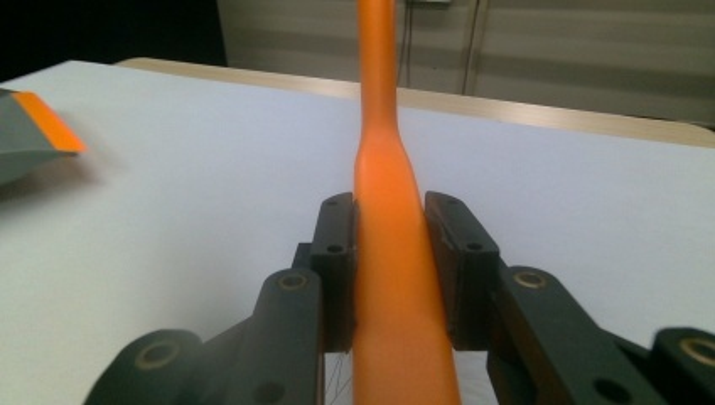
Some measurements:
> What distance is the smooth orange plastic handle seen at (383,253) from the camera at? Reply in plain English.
Estimated at 8.9cm.
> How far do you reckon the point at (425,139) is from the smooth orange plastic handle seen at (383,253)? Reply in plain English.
My estimate is 24.7cm.
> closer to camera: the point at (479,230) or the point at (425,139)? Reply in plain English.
That's the point at (479,230).
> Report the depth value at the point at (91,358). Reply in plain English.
Looks like 16.5cm.
